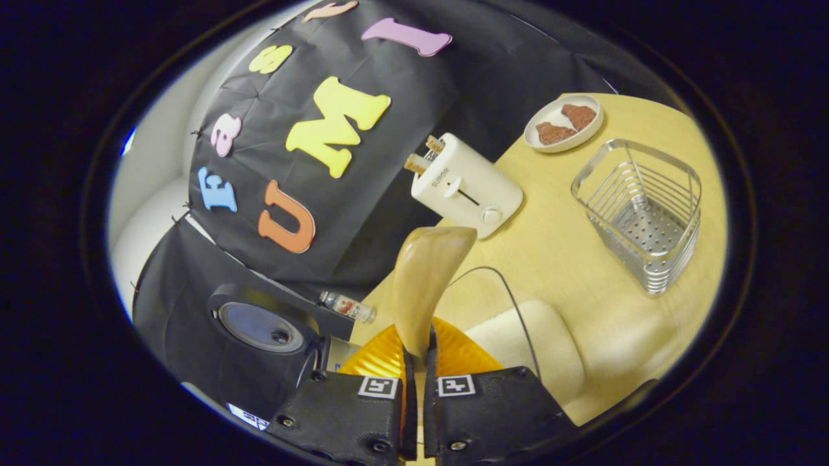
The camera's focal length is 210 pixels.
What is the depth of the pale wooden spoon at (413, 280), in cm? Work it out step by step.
Physical size ≈ 2.4 cm
Opposite edges: (393, 271), (443, 293)
Size in pixels = √((443 - 393)² + (293 - 271)²) = 55 px
Distance = focal length · physical size / size in pixels = 210 · 2.4 / 55 = 9.2 cm
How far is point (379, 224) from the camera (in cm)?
75.4
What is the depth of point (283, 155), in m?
0.635
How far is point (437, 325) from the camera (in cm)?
12.0
